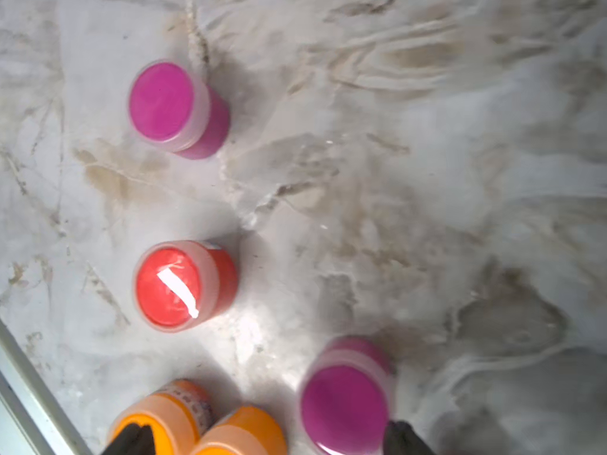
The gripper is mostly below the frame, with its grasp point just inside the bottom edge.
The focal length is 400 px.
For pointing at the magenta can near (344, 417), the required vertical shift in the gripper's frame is down.
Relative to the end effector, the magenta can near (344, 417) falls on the right.
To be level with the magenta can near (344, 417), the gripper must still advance 0.027 m.
